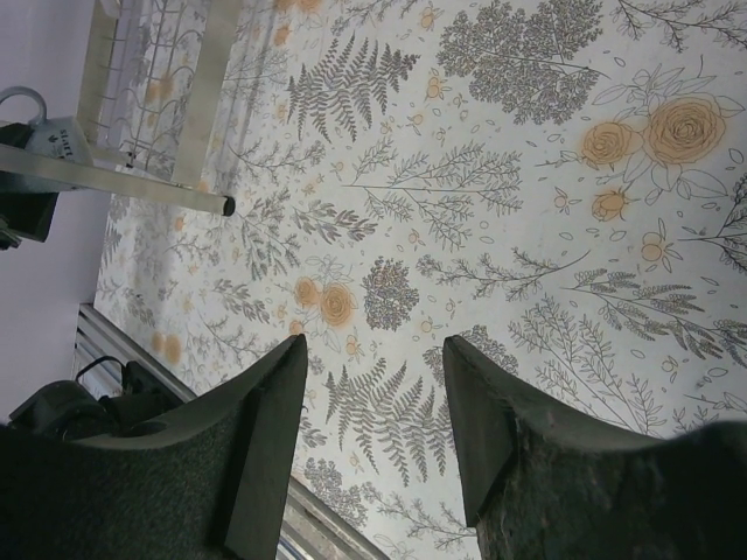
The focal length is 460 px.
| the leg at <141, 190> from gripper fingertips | 38.4 cm |
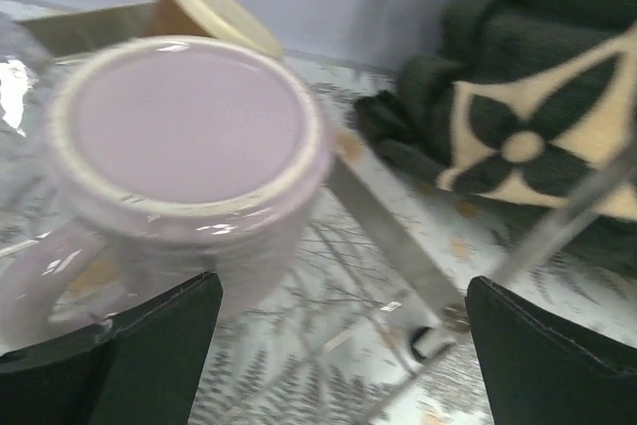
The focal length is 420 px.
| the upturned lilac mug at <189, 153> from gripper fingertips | 6.8 cm |
